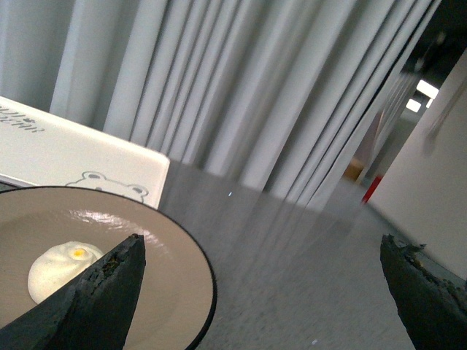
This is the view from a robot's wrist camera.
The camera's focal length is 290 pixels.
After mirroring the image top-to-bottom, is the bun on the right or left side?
left
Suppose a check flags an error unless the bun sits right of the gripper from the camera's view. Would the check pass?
no
